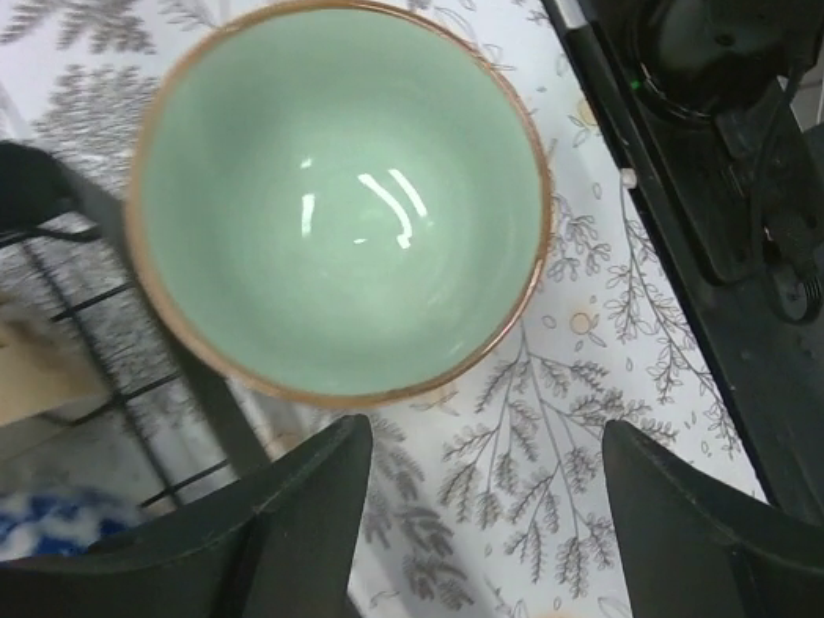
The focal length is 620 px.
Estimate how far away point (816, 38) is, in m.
0.189
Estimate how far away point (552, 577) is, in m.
0.258
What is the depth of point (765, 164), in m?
0.273
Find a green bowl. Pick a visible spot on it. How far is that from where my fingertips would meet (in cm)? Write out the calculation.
Where the fingertips would meet: at (485, 432), depth ~ 14.9 cm
Green bowl: at (337, 209), depth ~ 22.4 cm
Forward = object depth - fingertip depth = 22.4 - 14.9 = 7.5 cm
Right of the fingertips ~ -5.4 cm
Down from the fingertips ~ -7.2 cm
Distance = sqrt(forward**2 + right**2 + down**2) = sqrt(7.5**2 + (-5.4)**2 + (-7.2)**2) = 11.7 cm
